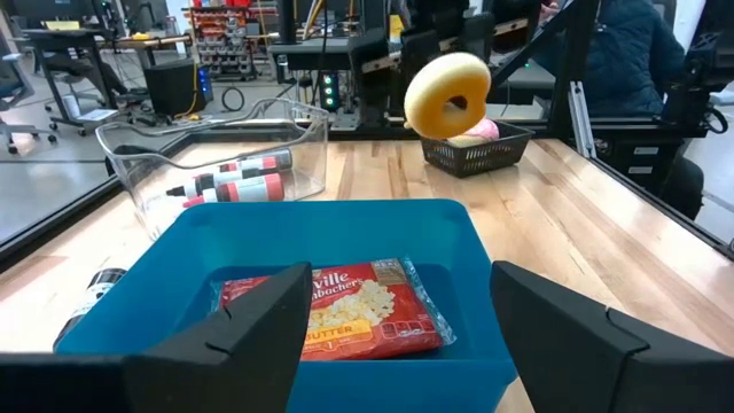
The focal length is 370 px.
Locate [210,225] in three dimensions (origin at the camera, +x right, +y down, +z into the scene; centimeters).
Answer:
(-15.1, 1.5, 34.9)

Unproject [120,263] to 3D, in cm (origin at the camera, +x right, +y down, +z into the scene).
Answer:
(-25.7, 5.5, 38.0)

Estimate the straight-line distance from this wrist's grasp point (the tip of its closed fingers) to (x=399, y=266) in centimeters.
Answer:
22.7

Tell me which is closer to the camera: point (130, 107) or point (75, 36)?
point (75, 36)

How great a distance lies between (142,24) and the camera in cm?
428.5

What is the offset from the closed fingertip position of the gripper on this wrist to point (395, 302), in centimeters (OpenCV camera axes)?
(0.9, 5.4, 18.4)

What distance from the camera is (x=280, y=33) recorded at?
1.076 metres

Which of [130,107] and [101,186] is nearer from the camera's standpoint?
[101,186]

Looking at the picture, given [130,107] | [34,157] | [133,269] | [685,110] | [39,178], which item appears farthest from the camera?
[130,107]

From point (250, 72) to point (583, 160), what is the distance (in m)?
5.348

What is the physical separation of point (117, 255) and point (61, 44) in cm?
432.5

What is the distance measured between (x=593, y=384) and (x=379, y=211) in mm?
283

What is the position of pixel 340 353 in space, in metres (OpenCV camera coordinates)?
(-0.021, 0.098, 0.252)

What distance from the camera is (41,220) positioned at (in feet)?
1.411

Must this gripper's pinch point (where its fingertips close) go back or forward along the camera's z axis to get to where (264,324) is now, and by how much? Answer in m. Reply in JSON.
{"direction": "back", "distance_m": 0.040}

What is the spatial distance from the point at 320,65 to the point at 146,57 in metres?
3.956

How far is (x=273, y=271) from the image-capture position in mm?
360

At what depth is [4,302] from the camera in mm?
331

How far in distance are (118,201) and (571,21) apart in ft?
2.506

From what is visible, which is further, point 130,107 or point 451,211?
point 130,107

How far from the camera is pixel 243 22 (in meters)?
5.062

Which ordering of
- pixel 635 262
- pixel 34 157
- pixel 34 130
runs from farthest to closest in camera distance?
1. pixel 34 130
2. pixel 34 157
3. pixel 635 262

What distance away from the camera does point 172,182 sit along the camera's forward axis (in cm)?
43.2

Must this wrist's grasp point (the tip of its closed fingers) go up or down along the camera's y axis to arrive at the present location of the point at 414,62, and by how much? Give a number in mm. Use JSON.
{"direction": "up", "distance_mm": 157}

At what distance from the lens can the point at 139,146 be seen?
2.038 feet

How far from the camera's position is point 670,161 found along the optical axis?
721mm

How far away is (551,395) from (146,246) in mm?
437
